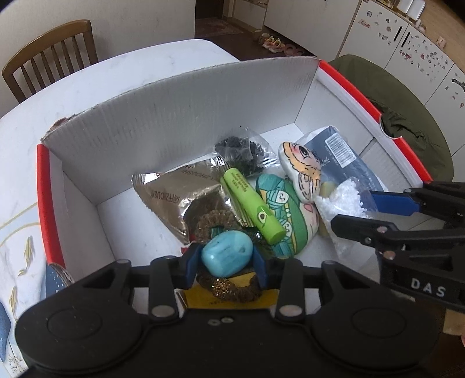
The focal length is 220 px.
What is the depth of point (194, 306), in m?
0.146
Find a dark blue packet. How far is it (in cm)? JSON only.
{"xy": [346, 163], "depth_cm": 18.8}
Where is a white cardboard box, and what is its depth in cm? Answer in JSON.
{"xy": [180, 116], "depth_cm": 17.6}
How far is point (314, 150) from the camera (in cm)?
20.8
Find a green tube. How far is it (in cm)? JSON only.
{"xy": [253, 206], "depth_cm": 17.2}
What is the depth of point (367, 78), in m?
0.434
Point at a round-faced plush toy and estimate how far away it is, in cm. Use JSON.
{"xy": [302, 171], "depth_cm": 17.6}
